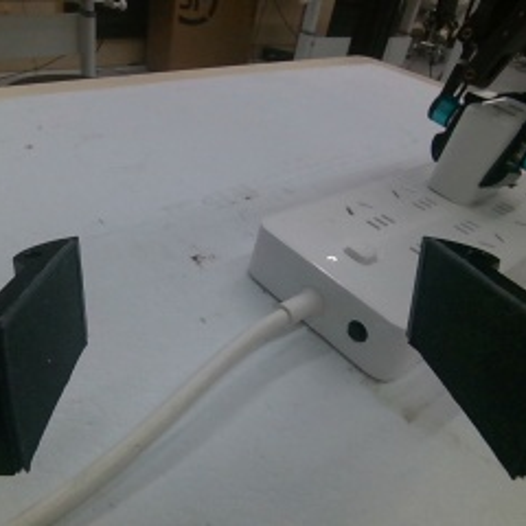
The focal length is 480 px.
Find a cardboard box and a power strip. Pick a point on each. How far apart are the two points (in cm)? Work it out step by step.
Cardboard box: at (200, 29), depth ≈ 249.7 cm
Power strip: at (336, 246), depth ≈ 21.2 cm
Offset across the image ≈ 122.6 cm
Depth offset = 249.7 - 21.2 = 228.5 cm
Total distance = √(offset across the image² + depth offset²) = √(122.6² + 228.5²) = 259.3 cm
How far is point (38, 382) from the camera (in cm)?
8.2
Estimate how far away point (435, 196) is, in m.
0.270
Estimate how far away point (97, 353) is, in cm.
18.5
